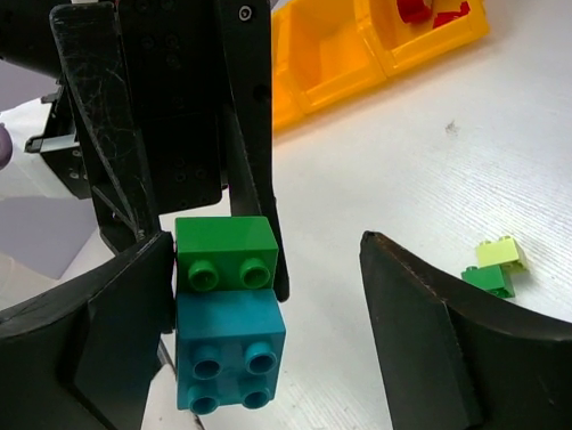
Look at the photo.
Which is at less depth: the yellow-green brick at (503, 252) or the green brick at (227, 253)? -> the green brick
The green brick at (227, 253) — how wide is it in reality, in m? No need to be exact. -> approx. 0.03 meters
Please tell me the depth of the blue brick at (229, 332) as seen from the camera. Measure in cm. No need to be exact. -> approx. 13 centimeters
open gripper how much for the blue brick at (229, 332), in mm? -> approx. 30 millimeters
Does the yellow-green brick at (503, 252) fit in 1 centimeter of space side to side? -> no
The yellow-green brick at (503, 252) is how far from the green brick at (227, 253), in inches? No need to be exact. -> approx. 12 inches
